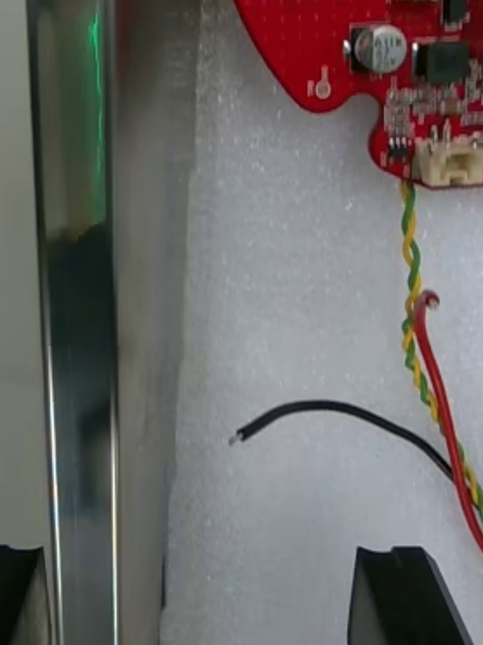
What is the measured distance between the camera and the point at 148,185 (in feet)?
0.362

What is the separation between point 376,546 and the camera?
0.492 ft

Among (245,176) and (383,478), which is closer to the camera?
(245,176)

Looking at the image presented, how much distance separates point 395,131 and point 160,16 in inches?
1.58

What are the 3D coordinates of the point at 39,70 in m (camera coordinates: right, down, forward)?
(-0.027, -0.034, 0.087)

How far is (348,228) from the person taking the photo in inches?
4.73

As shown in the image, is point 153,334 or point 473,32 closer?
point 473,32

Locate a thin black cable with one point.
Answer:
(329,405)

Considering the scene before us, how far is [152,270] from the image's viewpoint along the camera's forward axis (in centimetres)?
12.0

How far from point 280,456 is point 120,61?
0.275 feet

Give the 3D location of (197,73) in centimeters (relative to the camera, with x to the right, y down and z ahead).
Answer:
(-0.7, -4.1, 10.9)

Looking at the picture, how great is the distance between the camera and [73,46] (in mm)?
86

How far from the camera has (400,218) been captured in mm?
119

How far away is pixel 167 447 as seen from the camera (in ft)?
0.459

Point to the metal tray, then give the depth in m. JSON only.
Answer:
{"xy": [80, 113], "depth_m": 0.089}

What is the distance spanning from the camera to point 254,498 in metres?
0.145

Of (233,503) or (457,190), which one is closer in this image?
(457,190)

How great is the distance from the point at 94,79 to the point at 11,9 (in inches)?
1.40

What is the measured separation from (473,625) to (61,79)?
13.9cm
